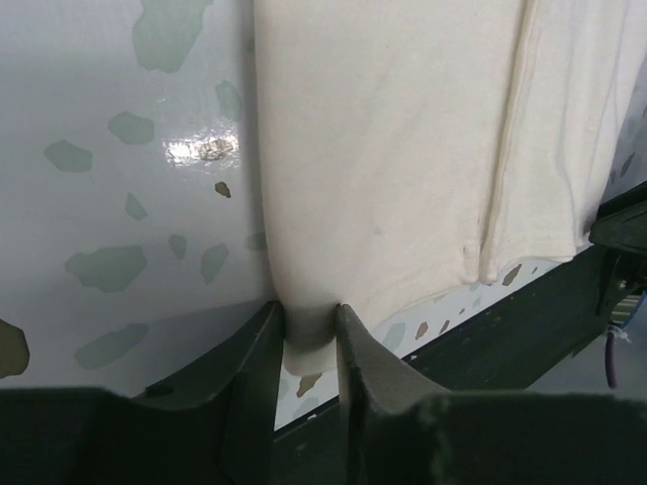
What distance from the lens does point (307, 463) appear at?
195 millimetres

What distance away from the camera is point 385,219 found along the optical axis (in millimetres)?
159

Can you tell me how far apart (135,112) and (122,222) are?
0.030 metres

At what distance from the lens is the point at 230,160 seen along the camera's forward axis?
0.119m

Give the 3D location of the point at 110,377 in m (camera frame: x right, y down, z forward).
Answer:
(-0.069, 0.042, 0.123)

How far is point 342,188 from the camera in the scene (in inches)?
5.51

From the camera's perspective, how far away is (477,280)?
0.217 metres

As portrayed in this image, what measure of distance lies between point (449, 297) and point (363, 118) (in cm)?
12.5

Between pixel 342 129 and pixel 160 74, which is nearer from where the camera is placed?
pixel 160 74

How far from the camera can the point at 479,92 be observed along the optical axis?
167mm

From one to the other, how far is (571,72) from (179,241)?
0.667 ft

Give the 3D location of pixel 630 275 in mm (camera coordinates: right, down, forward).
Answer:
(282, 28, 366)

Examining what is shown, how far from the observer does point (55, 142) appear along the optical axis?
0.093m

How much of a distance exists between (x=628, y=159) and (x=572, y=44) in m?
0.149

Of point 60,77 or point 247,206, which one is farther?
point 247,206

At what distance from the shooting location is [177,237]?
4.68 inches

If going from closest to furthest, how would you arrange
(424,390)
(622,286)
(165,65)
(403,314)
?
(424,390) < (165,65) < (403,314) < (622,286)

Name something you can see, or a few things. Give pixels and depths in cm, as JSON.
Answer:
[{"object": "cloth", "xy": [404, 152], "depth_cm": 15.3}]
